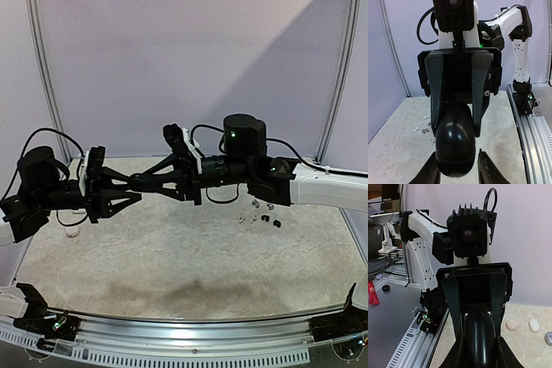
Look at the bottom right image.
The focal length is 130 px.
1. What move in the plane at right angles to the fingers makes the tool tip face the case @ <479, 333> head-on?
left: 0.1cm / up: 1.5cm
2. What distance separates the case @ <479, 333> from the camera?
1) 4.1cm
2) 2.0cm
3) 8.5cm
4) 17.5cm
3)
